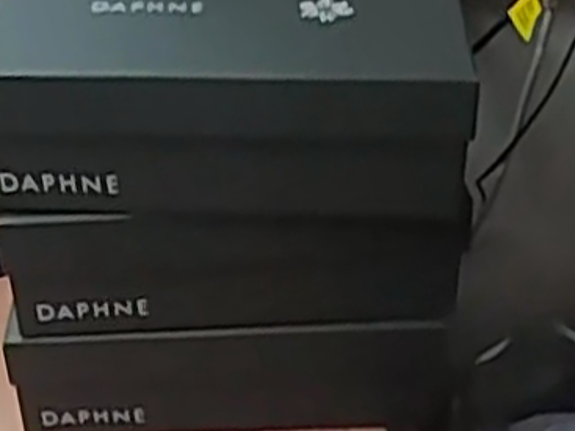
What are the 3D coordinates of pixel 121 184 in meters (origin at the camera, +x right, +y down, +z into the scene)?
(-0.100, -0.019, 0.688)

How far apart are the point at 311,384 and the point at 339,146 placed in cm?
19.3

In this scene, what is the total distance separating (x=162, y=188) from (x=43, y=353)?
0.532 feet

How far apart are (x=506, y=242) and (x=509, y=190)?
0.06 m

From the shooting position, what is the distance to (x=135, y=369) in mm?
774

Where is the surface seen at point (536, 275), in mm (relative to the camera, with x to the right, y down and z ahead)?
(224, 54, 1032)

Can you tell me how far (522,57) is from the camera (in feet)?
2.93

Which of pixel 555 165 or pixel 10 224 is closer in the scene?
pixel 10 224

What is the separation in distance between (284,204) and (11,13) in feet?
0.78

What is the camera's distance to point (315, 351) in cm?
76.9

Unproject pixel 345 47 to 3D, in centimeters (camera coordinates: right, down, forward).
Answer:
(3.6, -10.4, 72.0)

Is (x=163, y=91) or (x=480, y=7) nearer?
(x=163, y=91)

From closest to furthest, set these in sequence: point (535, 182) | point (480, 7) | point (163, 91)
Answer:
1. point (163, 91)
2. point (480, 7)
3. point (535, 182)

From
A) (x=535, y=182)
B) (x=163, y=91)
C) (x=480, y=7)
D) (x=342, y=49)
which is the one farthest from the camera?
(x=535, y=182)

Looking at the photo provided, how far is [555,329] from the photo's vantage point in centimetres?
108.2

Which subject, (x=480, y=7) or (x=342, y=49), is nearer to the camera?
(x=342, y=49)

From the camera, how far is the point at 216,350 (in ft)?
2.52

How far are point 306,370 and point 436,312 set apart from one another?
9.7 centimetres

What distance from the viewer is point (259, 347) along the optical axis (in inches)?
30.22

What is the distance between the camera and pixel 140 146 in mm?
669

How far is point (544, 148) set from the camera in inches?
37.30

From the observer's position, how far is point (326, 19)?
2.363 ft

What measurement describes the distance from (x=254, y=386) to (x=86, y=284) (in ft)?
0.46
